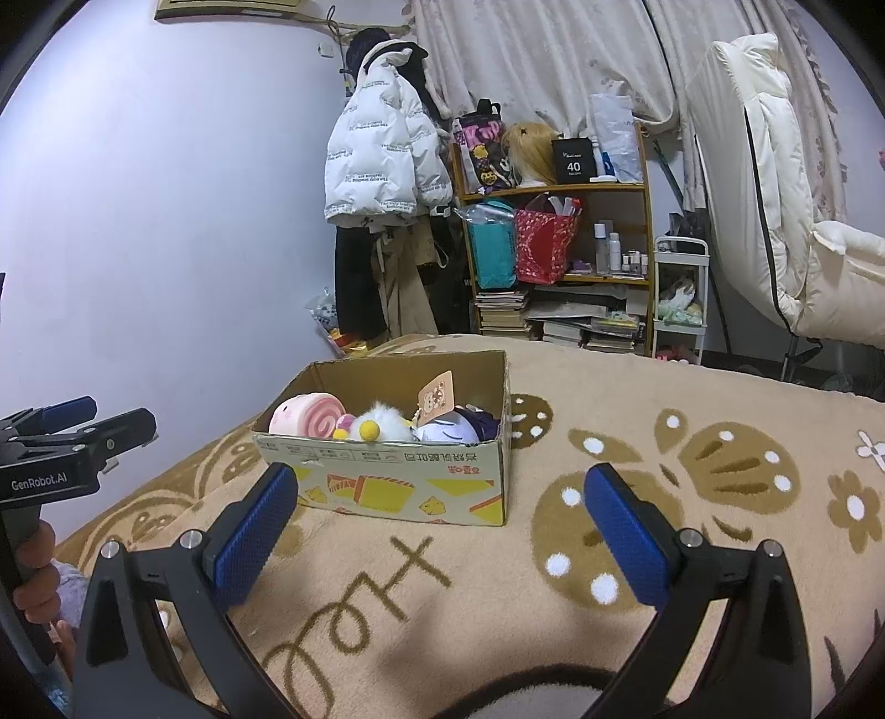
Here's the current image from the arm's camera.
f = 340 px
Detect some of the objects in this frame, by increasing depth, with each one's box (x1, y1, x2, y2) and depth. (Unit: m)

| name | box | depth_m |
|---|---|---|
| cardboard box | [253, 351, 511, 526] | 0.273 |
| white fluffy plush toy | [349, 402, 415, 442] | 0.275 |
| purple plush toy | [413, 405, 499, 445] | 0.308 |
| pink plush toy | [269, 393, 345, 439] | 0.313 |
| white rolling cart | [652, 236, 710, 364] | 0.806 |
| black box | [552, 138, 598, 185] | 0.933 |
| white puffer jacket | [325, 49, 452, 232] | 0.937 |
| blonde wig | [503, 122, 560, 185] | 0.990 |
| red bag | [516, 195, 580, 285] | 1.029 |
| teal bag | [468, 200, 516, 290] | 1.141 |

